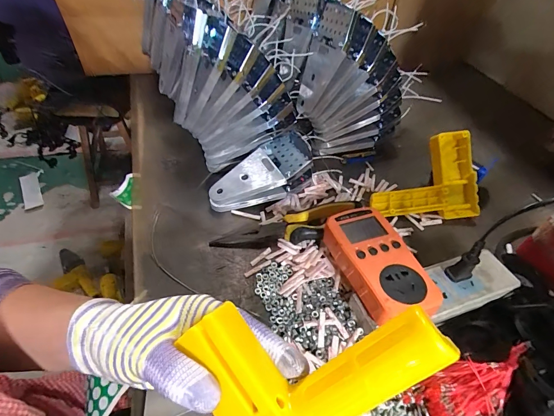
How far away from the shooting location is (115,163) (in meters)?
1.509

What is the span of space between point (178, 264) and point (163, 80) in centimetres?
26.3

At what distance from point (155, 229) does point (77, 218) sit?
1.119m

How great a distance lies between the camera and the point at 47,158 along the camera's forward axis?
1448 mm

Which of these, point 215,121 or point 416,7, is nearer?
point 215,121

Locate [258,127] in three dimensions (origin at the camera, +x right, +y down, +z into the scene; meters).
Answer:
(-0.026, -0.110, 0.435)

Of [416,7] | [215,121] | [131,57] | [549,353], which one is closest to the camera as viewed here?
[549,353]

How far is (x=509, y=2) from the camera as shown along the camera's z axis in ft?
2.096

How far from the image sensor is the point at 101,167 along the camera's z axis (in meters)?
1.483

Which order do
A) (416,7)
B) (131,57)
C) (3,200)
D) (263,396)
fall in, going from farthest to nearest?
(3,200) > (416,7) > (131,57) > (263,396)

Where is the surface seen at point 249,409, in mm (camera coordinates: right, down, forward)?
(-17, 120, 190)

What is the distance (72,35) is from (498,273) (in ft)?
2.445

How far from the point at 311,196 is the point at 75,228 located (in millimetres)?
1183

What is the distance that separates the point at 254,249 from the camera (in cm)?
38.4

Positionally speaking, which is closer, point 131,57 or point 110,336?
point 110,336

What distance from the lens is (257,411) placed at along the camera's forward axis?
189mm

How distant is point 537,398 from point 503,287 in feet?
0.354

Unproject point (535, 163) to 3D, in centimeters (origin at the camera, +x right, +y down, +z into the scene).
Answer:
(42.0, -7.2, 51.6)

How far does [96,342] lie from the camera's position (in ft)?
0.728

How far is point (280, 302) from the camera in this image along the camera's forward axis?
1.102 ft

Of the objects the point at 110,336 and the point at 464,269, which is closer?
the point at 110,336

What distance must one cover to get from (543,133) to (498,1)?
13.01 inches

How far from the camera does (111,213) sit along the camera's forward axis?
1.308 m
